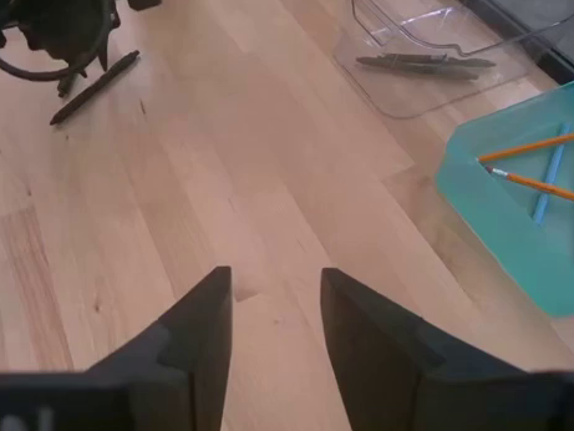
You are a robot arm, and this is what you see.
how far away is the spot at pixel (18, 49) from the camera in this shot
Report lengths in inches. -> 19.5
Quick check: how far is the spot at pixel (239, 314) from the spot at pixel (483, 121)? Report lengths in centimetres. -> 29.8
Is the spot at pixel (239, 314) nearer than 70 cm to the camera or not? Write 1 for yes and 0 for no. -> 1
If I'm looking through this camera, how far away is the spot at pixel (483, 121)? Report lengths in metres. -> 0.410
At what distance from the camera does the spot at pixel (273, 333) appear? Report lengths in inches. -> 13.3
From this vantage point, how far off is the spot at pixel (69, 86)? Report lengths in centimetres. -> 46.8
